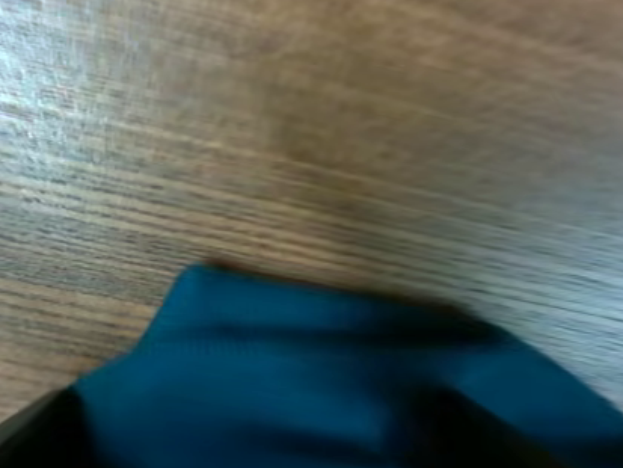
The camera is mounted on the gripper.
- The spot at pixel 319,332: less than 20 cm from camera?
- Yes.
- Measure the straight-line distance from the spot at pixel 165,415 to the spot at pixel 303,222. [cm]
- 4.8 cm
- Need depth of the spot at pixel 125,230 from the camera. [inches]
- Its depth is about 3.7 in.
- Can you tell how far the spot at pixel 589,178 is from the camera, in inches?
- It's about 4.2 in away.
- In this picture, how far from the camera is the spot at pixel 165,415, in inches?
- 3.7 in from the camera.
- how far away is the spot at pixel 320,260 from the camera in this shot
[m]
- Somewhere near 0.101 m.
